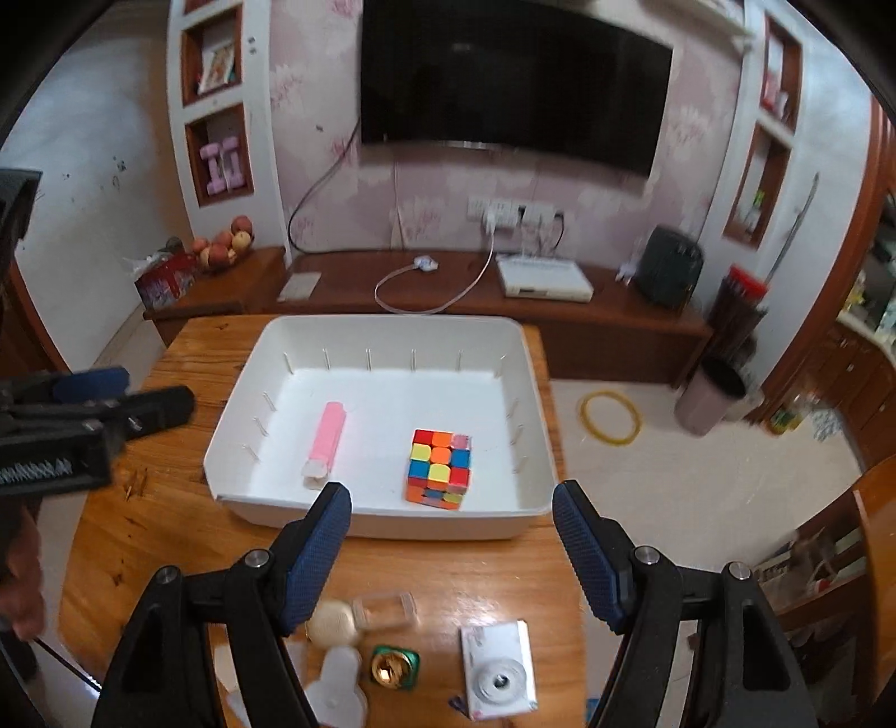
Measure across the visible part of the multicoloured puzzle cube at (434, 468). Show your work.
Real span: about 5.3 cm
Endpoints: (409, 465), (470, 473)
Span in the image = sqrt((470 - 409)^2 + (473 - 465)^2) = 62 px
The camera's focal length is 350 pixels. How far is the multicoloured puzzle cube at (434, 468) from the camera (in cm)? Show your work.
Depth = focal length * real span / span in the image = 350 * 5.3 / 62 = 29.9 cm
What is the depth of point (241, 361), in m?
0.450
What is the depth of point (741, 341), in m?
1.103
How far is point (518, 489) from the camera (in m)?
0.343
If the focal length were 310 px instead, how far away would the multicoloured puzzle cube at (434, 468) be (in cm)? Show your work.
Depth = focal length * real span / span in the image = 310 * 5.3 / 62 = 26.5 cm
